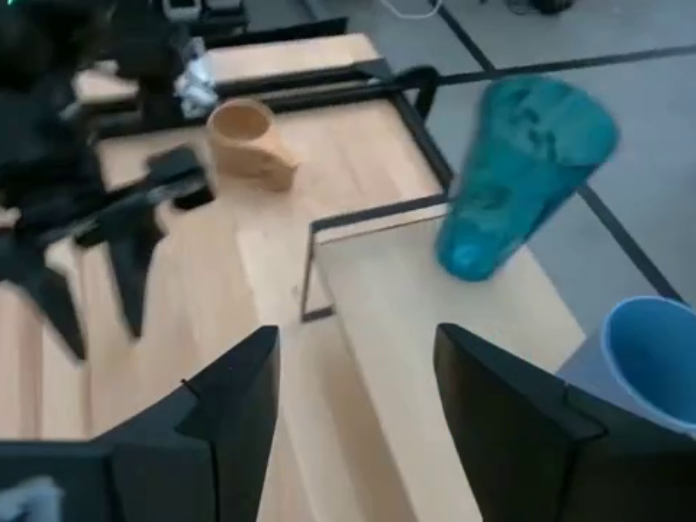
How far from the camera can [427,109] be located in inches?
31.88

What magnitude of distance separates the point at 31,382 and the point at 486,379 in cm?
52.8

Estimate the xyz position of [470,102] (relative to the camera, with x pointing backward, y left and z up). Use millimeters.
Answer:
(-2207, -559, 732)

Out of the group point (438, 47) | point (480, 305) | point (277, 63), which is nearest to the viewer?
point (480, 305)

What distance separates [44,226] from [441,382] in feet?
0.850

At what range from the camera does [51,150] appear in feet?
0.765

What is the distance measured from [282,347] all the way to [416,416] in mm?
212

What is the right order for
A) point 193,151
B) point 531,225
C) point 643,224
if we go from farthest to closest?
1. point 643,224
2. point 531,225
3. point 193,151

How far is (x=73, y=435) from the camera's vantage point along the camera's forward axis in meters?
0.438

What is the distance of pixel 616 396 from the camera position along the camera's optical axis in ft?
0.914

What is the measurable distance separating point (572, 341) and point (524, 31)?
2.697 meters

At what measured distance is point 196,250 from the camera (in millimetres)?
574

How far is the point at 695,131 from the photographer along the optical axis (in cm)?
231.9

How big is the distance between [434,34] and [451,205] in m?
2.449

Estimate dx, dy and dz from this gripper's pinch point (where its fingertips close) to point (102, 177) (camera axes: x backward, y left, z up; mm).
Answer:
(-168, 154, 71)

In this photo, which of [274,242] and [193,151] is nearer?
[193,151]

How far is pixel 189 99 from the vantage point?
686 millimetres

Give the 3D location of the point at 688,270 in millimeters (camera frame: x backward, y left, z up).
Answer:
(-1838, -1262, -36)

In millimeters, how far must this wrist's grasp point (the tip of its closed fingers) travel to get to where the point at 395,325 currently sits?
283

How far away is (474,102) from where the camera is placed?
7.246 feet

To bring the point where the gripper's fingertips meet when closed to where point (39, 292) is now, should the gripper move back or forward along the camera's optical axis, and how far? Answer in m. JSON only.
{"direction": "forward", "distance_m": 0.142}

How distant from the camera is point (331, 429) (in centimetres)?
47.8

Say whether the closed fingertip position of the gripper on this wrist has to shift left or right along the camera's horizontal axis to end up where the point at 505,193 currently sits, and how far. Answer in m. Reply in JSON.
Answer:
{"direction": "right", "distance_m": 0.106}

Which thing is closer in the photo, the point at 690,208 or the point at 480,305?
the point at 480,305

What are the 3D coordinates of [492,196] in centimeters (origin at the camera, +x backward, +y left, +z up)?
(-34.0, -10.1, 4.6)

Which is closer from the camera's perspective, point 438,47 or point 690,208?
point 690,208

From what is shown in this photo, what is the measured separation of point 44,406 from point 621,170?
2301mm
